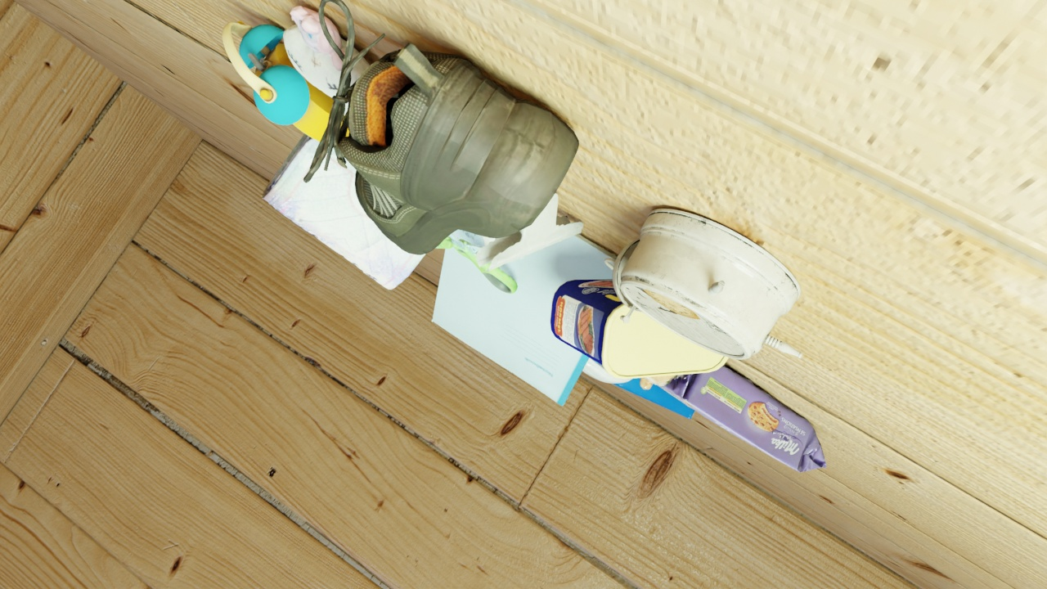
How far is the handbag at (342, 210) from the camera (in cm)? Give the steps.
Edge pixels: (283, 165), (419, 262)
True span ≈ 16.3 cm
Span in the image = √((419 - 283)² + (262 - 165)²) = 167 px
Focal length ≈ 750 px
Depth = focal length × true span / span in the image = 750 × 16.3 / 167 = 73.2 cm
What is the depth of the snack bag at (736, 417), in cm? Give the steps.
Edge pixels: (681, 376), (824, 465)
True span ≈ 18.9 cm
Span in the image = √((824 - 681)² + (465 - 376)²) = 168 px
Depth = focal length × true span / span in the image = 750 × 18.9 / 168 = 84.4 cm
